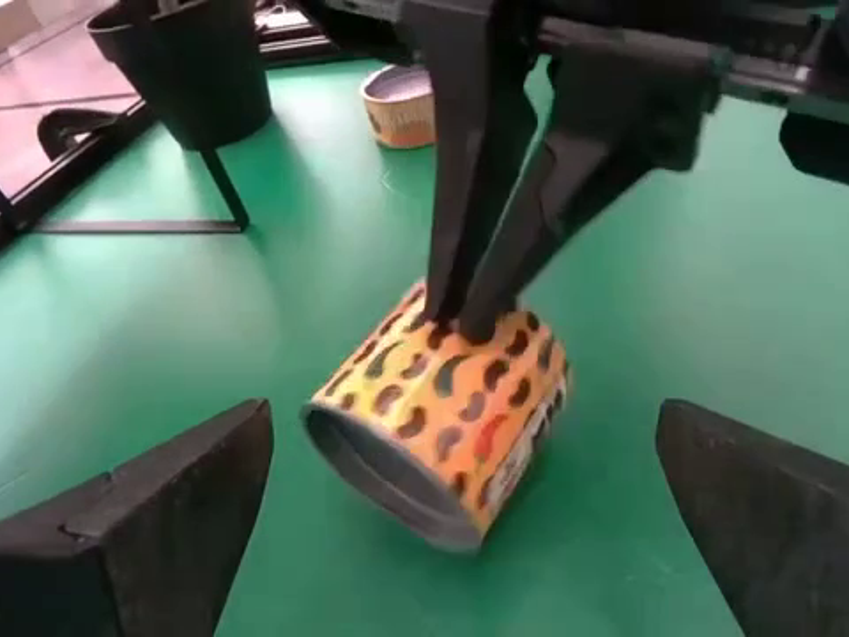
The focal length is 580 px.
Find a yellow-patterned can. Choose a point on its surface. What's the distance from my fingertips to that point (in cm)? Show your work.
Where the fingertips would meet: pixel (468, 424), depth ≈ 11.0 cm
Yellow-patterned can: pixel (432, 413), depth ≈ 14.4 cm
Ahead = object depth - fingertip depth = 14.4 - 11.0 = 3.4 cm
Right of the fingertips ≈ -0.6 cm
Down from the fingertips ≈ 0.3 cm
Straight-line distance = sqrt(ahead^2 + right^2 + down^2) = sqrt(3.4^2 + (-0.6)^2 + 0.3^2) = 3.5 cm
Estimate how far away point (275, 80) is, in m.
0.522
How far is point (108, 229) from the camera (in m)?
0.383
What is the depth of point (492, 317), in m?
0.152
